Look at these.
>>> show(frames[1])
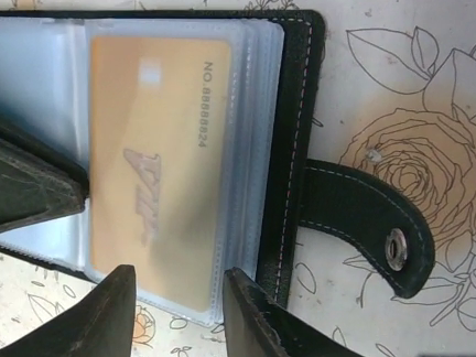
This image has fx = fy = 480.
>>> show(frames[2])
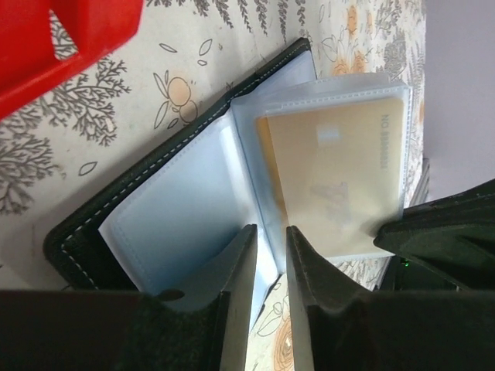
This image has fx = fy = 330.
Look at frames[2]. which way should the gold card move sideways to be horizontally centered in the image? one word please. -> left
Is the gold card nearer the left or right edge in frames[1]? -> left
